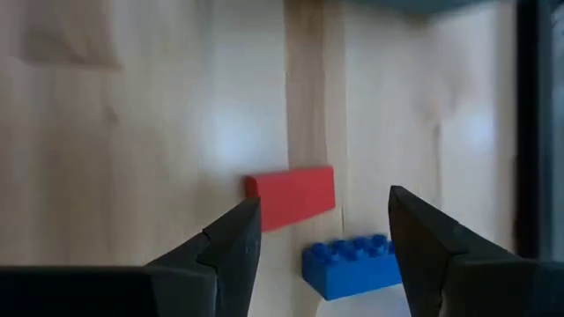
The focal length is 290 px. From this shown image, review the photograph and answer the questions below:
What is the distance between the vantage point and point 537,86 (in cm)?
25.3

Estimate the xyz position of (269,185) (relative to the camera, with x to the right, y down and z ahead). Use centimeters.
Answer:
(-0.9, 1.4, 15.4)

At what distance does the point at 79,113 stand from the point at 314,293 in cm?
17.3

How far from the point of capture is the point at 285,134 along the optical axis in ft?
0.596

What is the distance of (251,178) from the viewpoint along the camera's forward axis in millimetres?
162

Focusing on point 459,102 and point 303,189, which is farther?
point 459,102

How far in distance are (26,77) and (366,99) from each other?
192 mm

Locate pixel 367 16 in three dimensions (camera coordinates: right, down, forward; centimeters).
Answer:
(5.8, -10.3, 20.3)

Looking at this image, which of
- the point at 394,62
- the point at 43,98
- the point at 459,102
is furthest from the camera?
the point at 459,102

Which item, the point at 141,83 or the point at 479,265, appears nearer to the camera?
the point at 479,265

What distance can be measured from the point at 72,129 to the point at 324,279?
6.02 inches

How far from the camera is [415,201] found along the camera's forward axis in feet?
0.322

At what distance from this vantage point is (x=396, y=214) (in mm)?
98

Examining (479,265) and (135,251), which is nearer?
(479,265)

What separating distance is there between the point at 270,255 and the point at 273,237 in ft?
0.038

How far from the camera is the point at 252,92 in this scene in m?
0.174

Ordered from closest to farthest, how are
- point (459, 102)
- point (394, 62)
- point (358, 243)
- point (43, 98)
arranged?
point (43, 98) → point (358, 243) → point (394, 62) → point (459, 102)

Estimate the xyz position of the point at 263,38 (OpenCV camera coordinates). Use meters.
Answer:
(-0.014, -0.075, 0.175)

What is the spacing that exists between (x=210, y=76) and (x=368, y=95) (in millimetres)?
110

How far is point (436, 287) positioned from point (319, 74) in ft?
0.482

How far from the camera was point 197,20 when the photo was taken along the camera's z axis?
161 millimetres

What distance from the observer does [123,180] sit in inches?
5.86

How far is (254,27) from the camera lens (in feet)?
0.569
